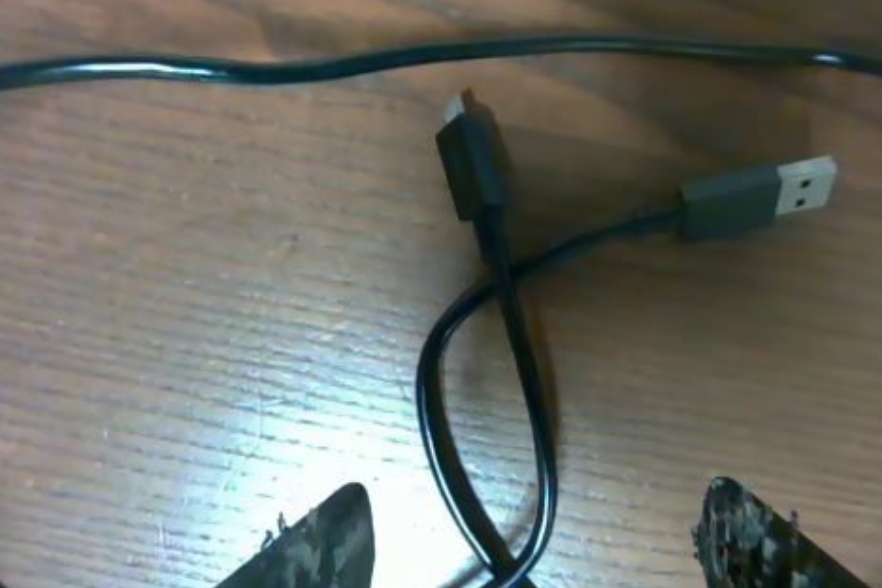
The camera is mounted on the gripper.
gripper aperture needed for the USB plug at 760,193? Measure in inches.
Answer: about 0.5 inches
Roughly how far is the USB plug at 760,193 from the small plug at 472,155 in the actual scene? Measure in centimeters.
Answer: about 6.7 centimeters
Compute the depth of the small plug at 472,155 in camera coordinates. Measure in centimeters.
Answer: about 13.4 centimeters
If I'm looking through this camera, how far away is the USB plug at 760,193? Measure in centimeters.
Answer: about 14.1 centimeters
